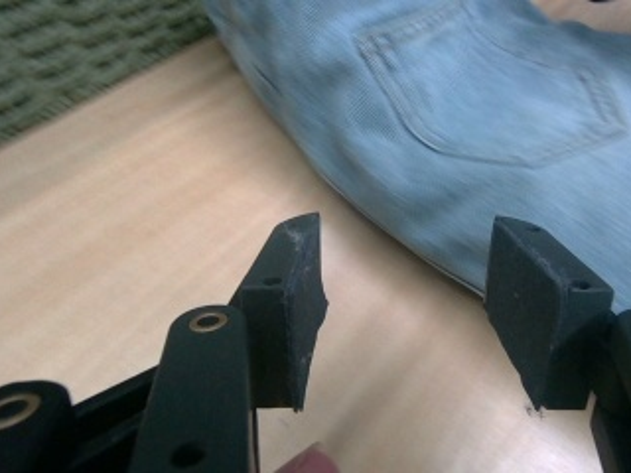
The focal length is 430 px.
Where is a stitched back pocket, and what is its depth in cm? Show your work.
Position in the image: (503, 107)
Edge pixels: (360, 41), (609, 140)
Size in the image = √((609 - 360)² + (140 - 41)²) = 268 px
Real size ≈ 10.7 cm
Distance = focal length × real size / size in the image = 430 × 10.7 / 268 = 17.2 cm
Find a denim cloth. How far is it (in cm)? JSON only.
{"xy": [470, 113], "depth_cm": 18.0}
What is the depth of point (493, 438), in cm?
14.3
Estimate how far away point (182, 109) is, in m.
0.22
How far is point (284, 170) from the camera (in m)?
0.20
